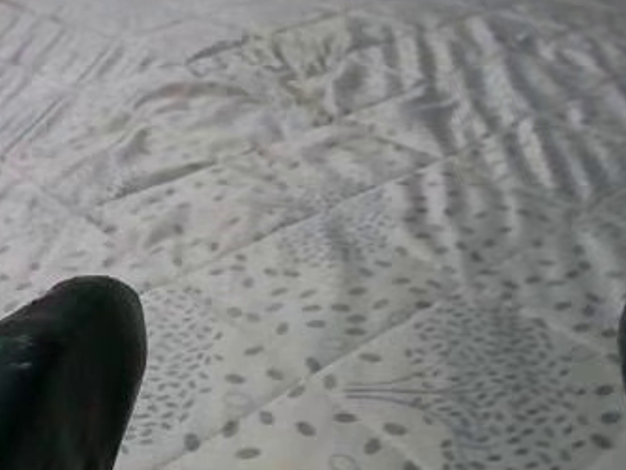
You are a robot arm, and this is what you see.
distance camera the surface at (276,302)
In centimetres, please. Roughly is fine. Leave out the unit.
35
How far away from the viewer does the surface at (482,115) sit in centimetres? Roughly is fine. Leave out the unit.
52
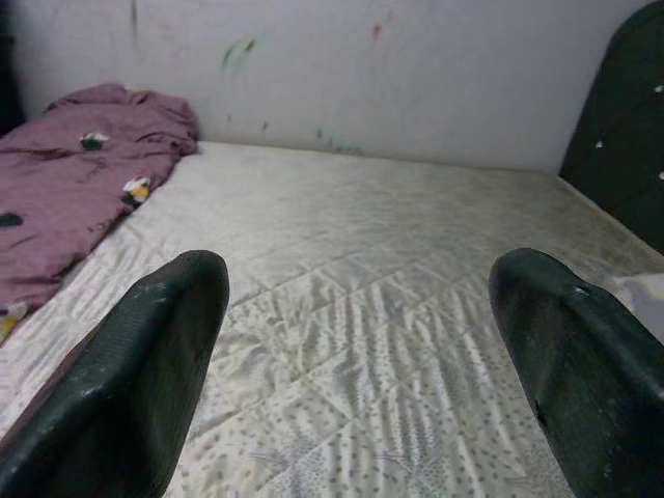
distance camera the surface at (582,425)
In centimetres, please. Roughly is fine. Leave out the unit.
7
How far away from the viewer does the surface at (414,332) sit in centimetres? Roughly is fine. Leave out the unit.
68
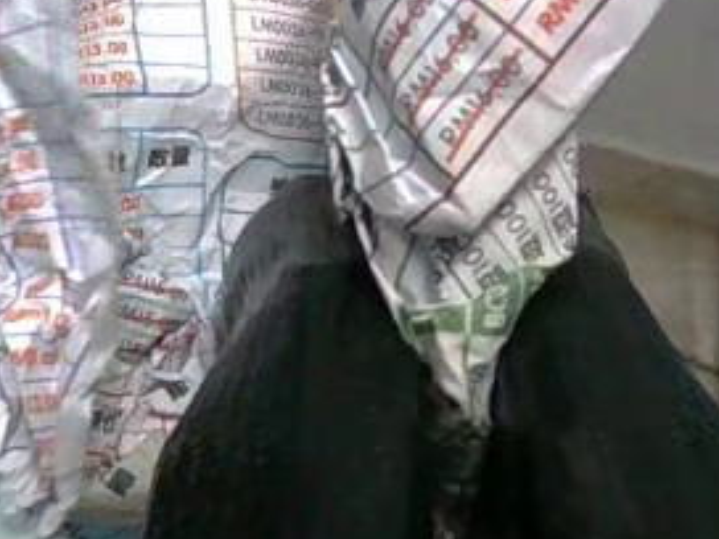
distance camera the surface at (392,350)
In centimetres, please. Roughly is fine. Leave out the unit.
6
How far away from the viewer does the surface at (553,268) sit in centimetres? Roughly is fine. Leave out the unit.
7
